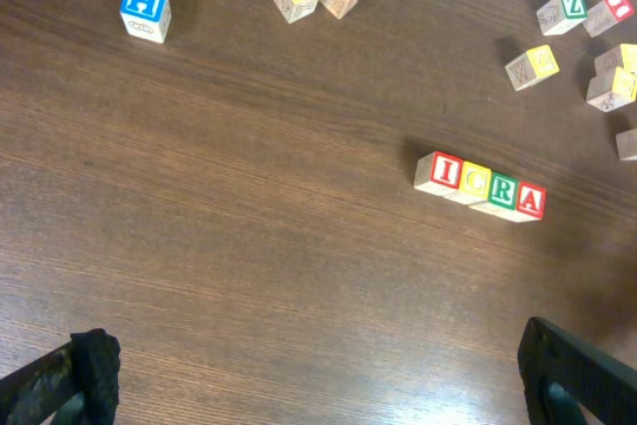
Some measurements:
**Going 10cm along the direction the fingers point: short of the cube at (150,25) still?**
yes

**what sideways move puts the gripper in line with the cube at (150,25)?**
It's 12.7cm left.

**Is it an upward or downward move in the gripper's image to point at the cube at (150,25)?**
In the picture, up.

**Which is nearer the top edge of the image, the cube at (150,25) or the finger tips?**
The cube at (150,25) is nearer the top of the image than the finger tips.

